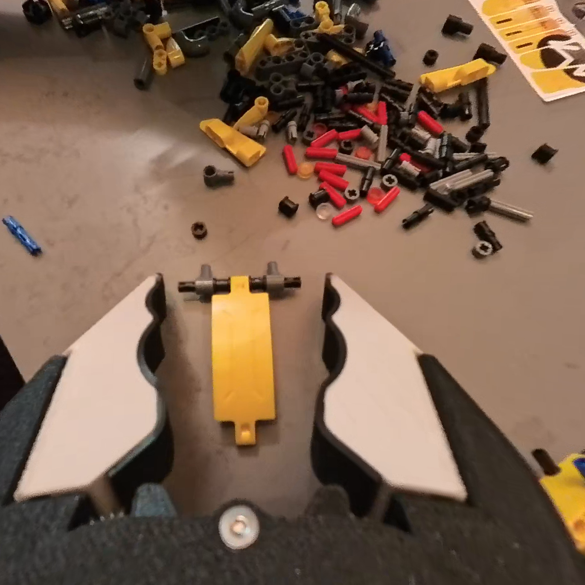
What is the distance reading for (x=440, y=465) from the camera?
68 mm

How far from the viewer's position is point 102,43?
0.20 m

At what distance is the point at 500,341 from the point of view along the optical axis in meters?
0.17

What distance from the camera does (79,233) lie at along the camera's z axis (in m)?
0.16

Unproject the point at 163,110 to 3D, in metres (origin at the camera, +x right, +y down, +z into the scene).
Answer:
(-0.074, -0.101, 0.190)

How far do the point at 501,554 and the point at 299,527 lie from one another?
3.2 cm

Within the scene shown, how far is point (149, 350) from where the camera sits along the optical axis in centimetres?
9.4

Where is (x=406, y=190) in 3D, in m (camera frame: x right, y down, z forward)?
(0.056, -0.052, 0.191)

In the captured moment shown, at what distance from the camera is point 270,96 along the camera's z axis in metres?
0.19

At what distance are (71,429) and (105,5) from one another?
25.3cm

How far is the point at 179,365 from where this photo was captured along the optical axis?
0.14 meters

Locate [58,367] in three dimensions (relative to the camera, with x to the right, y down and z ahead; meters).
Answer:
(-0.060, 0.019, 0.079)

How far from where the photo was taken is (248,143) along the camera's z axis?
18.2cm

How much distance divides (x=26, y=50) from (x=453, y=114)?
24.9 cm

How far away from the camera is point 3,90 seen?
0.18 metres

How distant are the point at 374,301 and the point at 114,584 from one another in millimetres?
144
